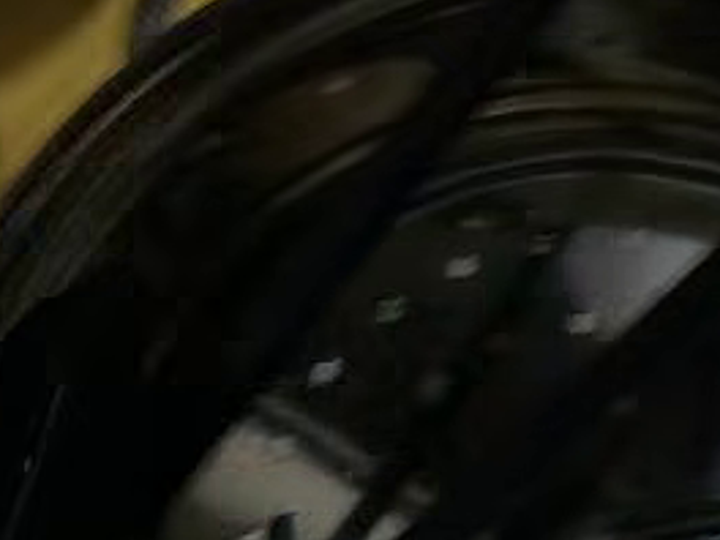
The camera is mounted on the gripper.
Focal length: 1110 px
What distance separates the surface at (165, 175) from the camera, in inches? In this image, the depth of the surface at (165, 175) is roughly 6 inches.
What distance separates the surface at (47, 380) from the camera, in inches? In this image, the depth of the surface at (47, 380) is roughly 3 inches.
What distance separates the surface at (415, 154) from the camera, in inches? In this image, the depth of the surface at (415, 154) is roughly 6 inches.
What distance separates the surface at (1, 91) from the camera, in inches? In this image, the depth of the surface at (1, 91) is roughly 8 inches.
What distance separates the surface at (64, 350) from the camera, in inches? In this image, the depth of the surface at (64, 350) is roughly 3 inches.
What distance separates the surface at (107, 15) from the camera, in inches? In this image, the depth of the surface at (107, 15) is roughly 8 inches.
Q: distance between the surface at (107, 15) and the surface at (47, 380), in inches? From the surface at (107, 15) to the surface at (47, 380) it is 6 inches.
